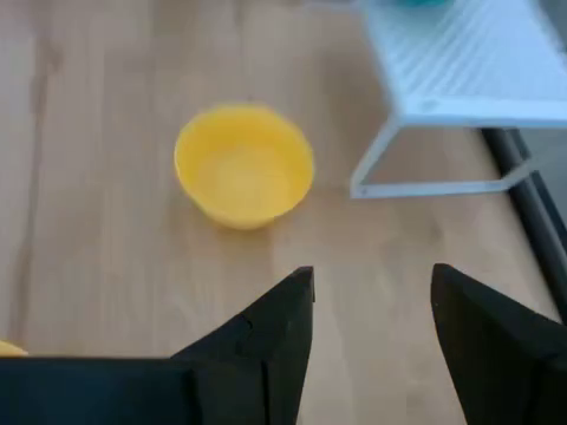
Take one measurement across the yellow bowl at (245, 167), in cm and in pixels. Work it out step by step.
Physical size ≈ 11.8 cm
Edge pixels: (196, 115), (291, 209)
Apparent size = √((291 − 196)² + (209 − 115)²) = 134 px
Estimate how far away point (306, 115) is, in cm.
43.0
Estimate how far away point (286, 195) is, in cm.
36.5
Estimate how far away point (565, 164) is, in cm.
189.6
